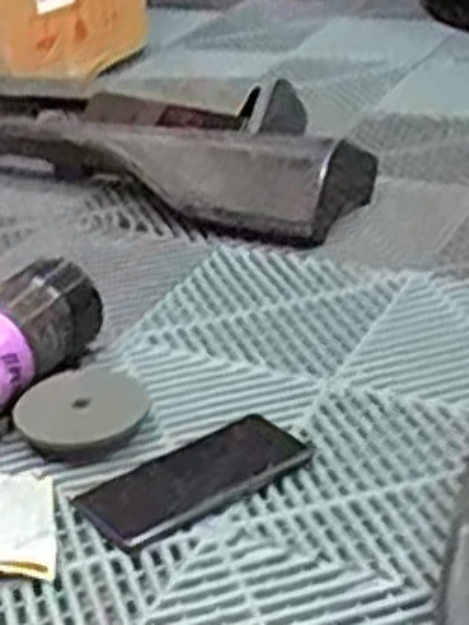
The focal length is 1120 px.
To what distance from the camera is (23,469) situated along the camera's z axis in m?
0.786

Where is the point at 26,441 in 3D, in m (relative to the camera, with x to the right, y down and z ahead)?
(-0.152, 0.094, 0.809)

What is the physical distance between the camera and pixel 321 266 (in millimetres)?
1037

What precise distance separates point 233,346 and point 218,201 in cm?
26.8

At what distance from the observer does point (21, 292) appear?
0.880 m

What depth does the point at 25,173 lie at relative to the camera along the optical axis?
4.179ft

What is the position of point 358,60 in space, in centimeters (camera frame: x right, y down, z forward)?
(16.3, -33.3, 155.4)

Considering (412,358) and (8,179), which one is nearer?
(412,358)

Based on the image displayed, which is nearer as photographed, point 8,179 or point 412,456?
point 412,456

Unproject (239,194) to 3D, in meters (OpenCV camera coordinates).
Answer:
(0.004, -0.118, 1.153)

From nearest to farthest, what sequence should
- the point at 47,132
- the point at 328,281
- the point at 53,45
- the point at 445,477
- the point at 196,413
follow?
1. the point at 445,477
2. the point at 196,413
3. the point at 328,281
4. the point at 47,132
5. the point at 53,45

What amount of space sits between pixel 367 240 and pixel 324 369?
0.803 ft

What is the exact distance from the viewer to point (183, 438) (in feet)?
2.665

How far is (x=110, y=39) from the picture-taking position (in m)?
1.598

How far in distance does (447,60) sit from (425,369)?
31.08 inches

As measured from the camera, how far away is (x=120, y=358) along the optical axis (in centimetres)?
92.1

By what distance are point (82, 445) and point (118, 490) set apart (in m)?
0.060

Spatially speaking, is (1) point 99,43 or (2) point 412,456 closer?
(2) point 412,456

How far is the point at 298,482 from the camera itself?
763 mm

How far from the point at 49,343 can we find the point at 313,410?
0.210 metres

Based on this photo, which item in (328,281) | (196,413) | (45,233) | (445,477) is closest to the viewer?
(445,477)

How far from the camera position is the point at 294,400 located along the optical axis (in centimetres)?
85.9

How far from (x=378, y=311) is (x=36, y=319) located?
0.303 m
